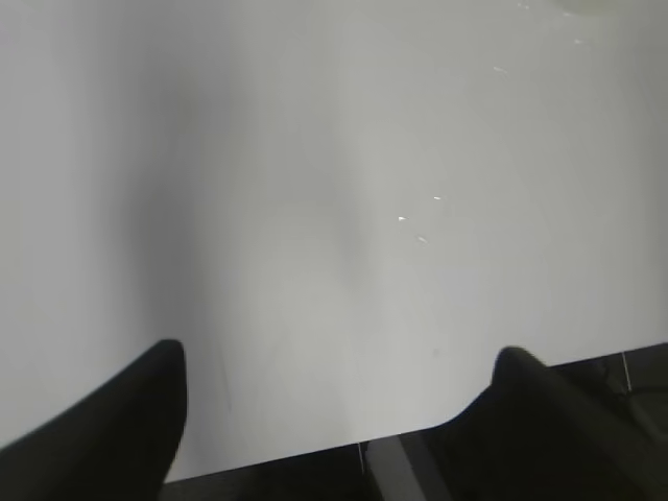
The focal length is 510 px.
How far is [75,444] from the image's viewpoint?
0.253 feet

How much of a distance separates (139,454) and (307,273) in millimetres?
255

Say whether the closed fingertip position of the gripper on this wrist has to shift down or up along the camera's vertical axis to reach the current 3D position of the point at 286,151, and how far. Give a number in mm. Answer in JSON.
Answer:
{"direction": "up", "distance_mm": 88}

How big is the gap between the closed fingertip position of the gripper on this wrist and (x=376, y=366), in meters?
0.23

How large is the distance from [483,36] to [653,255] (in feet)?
0.61

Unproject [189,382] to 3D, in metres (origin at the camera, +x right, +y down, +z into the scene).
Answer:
(-0.097, 0.100, 0.346)

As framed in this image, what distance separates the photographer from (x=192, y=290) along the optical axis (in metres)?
0.35

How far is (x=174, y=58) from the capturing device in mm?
353

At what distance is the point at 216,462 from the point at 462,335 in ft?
0.61

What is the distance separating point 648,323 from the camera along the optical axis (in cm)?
34.7

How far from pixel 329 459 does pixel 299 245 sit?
14.6cm

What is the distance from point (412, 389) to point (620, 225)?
178 mm

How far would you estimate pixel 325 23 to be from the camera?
354 mm

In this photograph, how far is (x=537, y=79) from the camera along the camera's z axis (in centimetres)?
35.2

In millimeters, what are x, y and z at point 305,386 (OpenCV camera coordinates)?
(-19, 103, 346)

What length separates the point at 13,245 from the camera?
1.145 feet

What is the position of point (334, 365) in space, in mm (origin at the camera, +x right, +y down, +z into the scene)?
(0, 89, 347)

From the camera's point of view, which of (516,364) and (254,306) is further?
(254,306)

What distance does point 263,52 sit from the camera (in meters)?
0.35

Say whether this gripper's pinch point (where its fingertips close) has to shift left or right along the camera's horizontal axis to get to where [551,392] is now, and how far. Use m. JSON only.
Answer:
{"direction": "right", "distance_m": 0.038}

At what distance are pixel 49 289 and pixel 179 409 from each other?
281 mm

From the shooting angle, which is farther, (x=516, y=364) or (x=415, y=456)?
(x=415, y=456)

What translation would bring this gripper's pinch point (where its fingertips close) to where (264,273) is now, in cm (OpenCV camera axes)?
(-5.0, -0.4, 22.8)

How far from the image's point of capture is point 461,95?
352 millimetres
